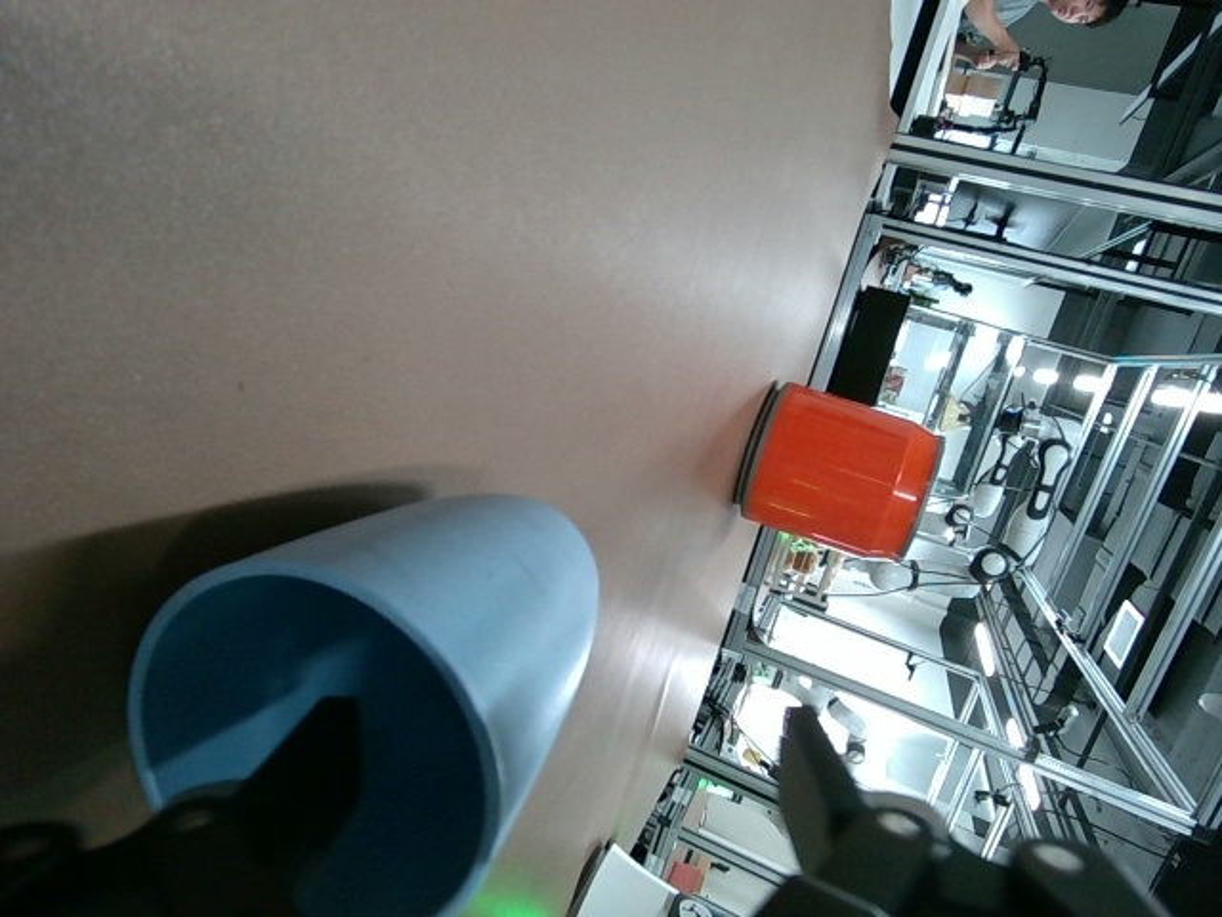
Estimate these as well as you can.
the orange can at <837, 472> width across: 20.0 centimetres
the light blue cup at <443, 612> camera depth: 13.6 centimetres
